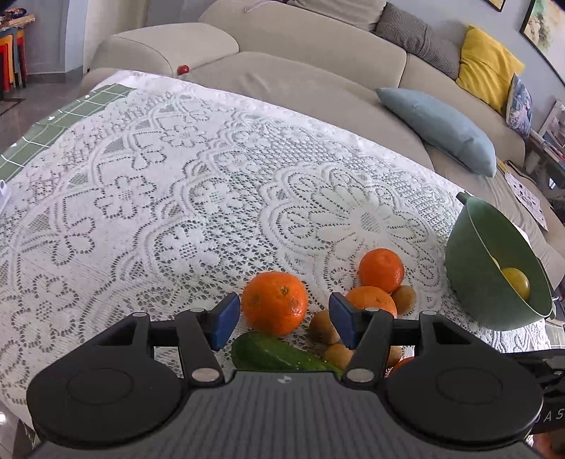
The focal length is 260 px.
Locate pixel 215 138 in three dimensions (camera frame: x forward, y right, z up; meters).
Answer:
(0.342, -0.094, 0.135)

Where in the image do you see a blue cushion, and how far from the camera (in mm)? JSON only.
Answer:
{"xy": [438, 131], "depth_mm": 646}

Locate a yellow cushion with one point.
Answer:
(487,67)

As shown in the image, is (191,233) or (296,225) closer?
(191,233)

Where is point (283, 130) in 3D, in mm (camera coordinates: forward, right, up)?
(417, -1, 176)

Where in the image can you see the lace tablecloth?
[177, 198]

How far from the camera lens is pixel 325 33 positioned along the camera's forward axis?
920 mm

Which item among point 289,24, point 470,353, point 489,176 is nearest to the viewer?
point 470,353

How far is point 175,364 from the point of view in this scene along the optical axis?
146 millimetres

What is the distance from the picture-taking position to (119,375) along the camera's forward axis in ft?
0.172

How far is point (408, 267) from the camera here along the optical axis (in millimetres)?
280

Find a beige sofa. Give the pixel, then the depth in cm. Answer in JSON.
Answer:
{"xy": [300, 81], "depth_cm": 65.5}

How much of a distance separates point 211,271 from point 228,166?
148mm

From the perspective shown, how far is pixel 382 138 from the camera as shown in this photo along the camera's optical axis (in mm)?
561

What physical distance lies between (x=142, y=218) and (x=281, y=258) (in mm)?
135

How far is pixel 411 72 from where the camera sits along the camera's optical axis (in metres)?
0.976

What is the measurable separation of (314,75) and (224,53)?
364 mm

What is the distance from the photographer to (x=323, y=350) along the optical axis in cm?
18.9

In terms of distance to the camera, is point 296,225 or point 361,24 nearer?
point 296,225

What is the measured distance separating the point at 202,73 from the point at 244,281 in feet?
1.994

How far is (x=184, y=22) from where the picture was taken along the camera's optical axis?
3.399 ft
